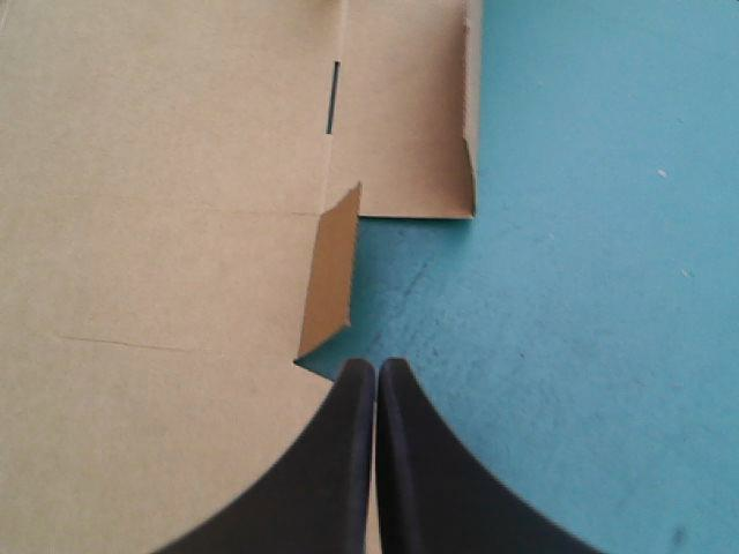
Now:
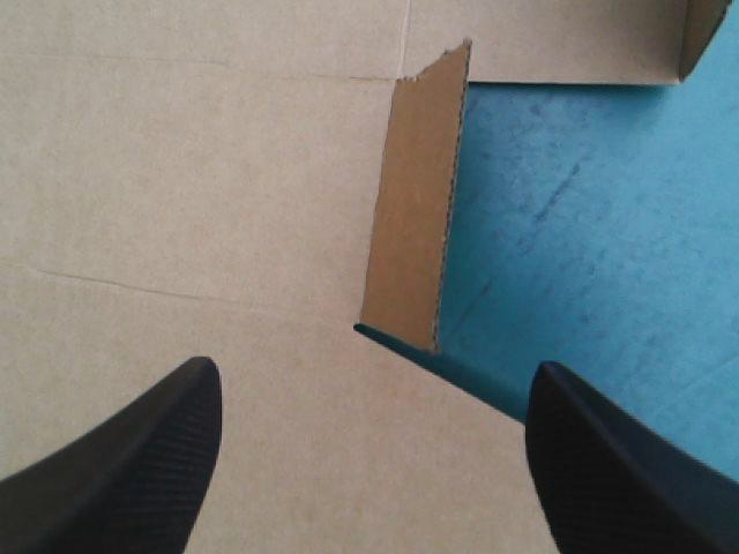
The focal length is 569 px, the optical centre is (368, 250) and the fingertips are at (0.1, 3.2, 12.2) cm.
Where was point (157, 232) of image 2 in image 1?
[155, 307]
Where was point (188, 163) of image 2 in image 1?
[181, 263]
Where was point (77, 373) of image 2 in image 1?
[80, 411]
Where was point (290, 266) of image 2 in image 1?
[250, 325]
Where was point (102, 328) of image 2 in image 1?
[105, 376]
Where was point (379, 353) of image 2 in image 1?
[309, 377]
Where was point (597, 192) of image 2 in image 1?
[437, 277]
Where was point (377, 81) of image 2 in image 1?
[308, 215]
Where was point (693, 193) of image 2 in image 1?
[488, 277]
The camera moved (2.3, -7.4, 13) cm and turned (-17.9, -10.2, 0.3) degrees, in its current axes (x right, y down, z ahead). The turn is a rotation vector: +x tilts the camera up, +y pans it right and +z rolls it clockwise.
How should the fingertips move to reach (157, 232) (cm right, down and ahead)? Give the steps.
In image 1: (155, 307)
Lens distortion: small
Corrected for the turn = (155, 307) rotated by (17.9, 10.2, -0.3) degrees = (262, 129)
Shift in x = 262 − 157 = 105 px
Pixels from centre = 262 − 368 = -106 px
Depth = (focal length × move right − pixels from centre × move ahead) / shift = (569 × 2.3 − (-106) × 13) / 105 = (1308.7 − (-1378)) / 105 = 2686.7 / 105 = 25.6 cm
Right of the camera = (x − centre x) × depth / focal length = (157 − 368) × 25.6 / 569 = -9.5 cm
Down from the camera = (y − centre y) × depth / focal length = (232 − 250) × 25.6 / 569 = -0.8 cm
From the fingertips = (right, down, depth) − fingertips = (-9.5, -0.8, 25.6) − (0.1, 3.2, 12.2) = (-9.6, -4.0, 13.4) cm
Would closing now pinch that exact spot? no
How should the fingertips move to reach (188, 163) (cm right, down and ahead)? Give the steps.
In image 1: (181, 263)
Lens distortion: small
Corrected for the turn = (181, 263) rotated by (17.9, 10.2, -0.3) degrees = (283, 84)
Shift in x = 283 − 188 = 95 px
Pixels from centre = 283 − 368 = -85 px
Depth = (focal length × move right − pixels from centre × move ahead) / shift = (569 × 2.3 − (-85) × 13) / 95 = (1308.7 − (-1105)) / 95 = 2413.7 / 95 = 25.4 cm
Right of the camera = (x − centre x) × depth / focal length = (188 − 368) × 25.4 / 569 = -8.0 cm
Down from the camera = (y − centre y) × depth / focal length = (163 − 250) × 25.4 / 569 = -3.9 cm
From the fingertips = (right, down, depth) − fingertips = (-8.0, -3.9, 25.4) − (0.1, 3.2, 12.2) = (-8.1, -7.1, 13.2) cm
Would closing now pinch that exact spot? no
